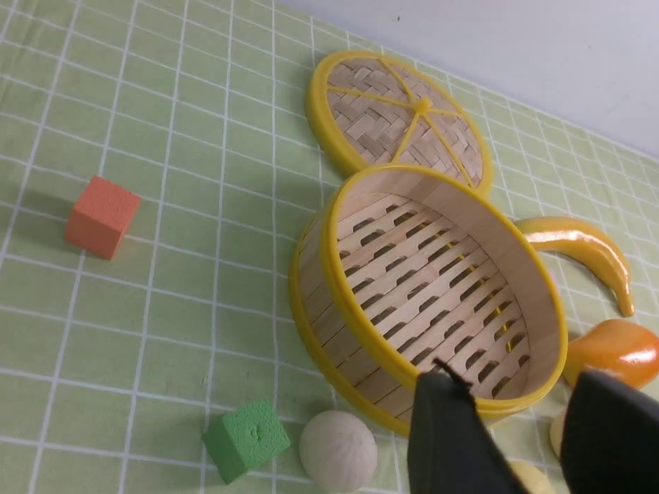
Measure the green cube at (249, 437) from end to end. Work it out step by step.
Real size ≈ 4.7 cm
Endpoints: (211, 457), (279, 422)
Size in pixels = √((279 - 211)² + (457 - 422)²) = 76 px
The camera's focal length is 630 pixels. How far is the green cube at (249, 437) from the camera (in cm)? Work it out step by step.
Depth = focal length × real size / size in pixels = 630 × 4.7 / 76 = 39.0 cm
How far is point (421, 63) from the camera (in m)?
0.795
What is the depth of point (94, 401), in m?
0.384
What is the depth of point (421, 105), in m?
0.651
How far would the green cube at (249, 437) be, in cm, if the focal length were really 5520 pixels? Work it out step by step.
Depth = focal length × real size / size in pixels = 5520 × 4.7 / 76 = 341.4 cm
